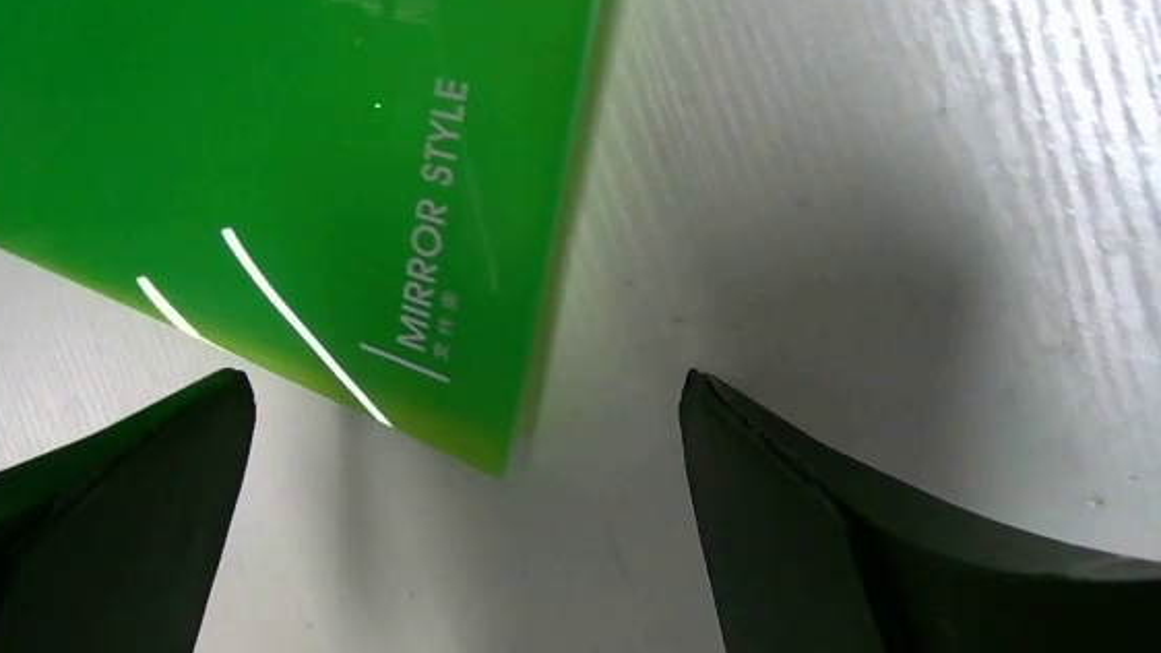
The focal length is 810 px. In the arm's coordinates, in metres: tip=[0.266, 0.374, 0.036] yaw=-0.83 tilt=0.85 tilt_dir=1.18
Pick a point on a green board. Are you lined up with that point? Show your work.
Green board: at (236, 56)
Spot straight below the gripper: (493, 378)
Gap right in the picture ~ -0.068 m
Gap up in the picture ~ 0.066 m
Picture right, in the arm's axes = (cos(yaw), sin(yaw)) = (cos(-0.83), sin(-0.83)) = (0.675, -0.738)
Picture up, in the arm's axes = (-sin(yaw), cos(yaw)) = (0.738, 0.675)
Move = gap right * picture right + gap up * picture up = -0.068 * (0.675, -0.738) + 0.066 * (0.738, 0.675) = (0.003, 0.095) m
Goal = tip + move = (0.266, 0.374) + (0.003, 0.095) = (0.269, 0.469) m
Length of the move = sqrt(0.003**2 + 0.095**2) = 0.095 m
Lined up (within 0.02 m)? 0.095 >= 0.02, so no
